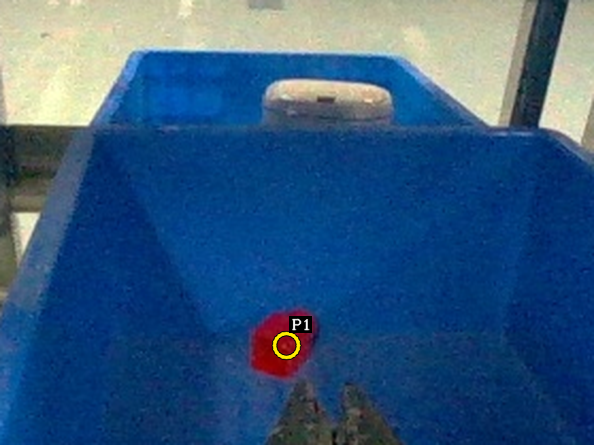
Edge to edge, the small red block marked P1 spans 44 mm.
